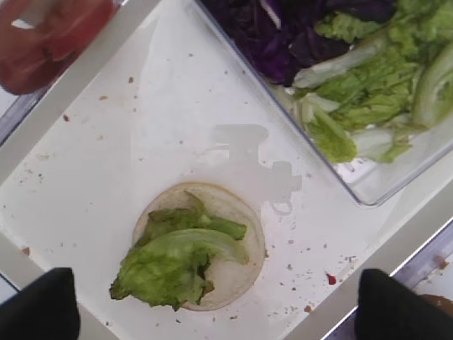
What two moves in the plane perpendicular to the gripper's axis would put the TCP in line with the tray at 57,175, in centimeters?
11.7 left, 2.9 down
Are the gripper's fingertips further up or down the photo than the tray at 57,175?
down
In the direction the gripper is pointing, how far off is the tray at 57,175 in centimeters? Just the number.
18.6
